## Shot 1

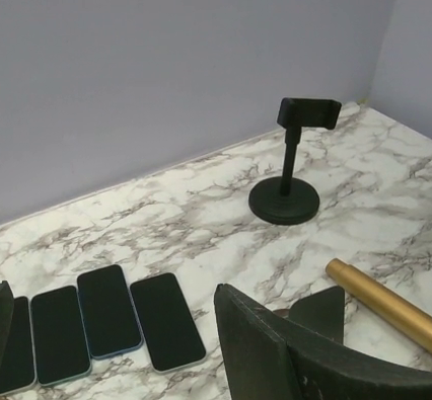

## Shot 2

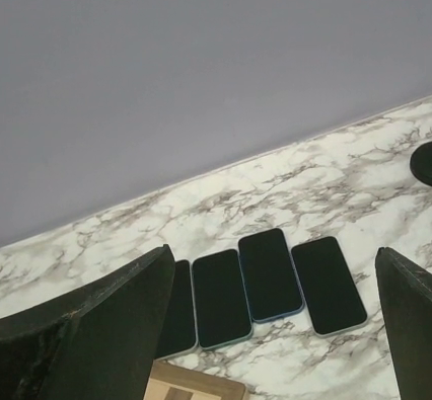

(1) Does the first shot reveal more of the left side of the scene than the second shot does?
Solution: No.
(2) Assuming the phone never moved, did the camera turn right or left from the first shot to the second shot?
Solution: Left.
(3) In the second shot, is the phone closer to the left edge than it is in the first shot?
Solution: No.
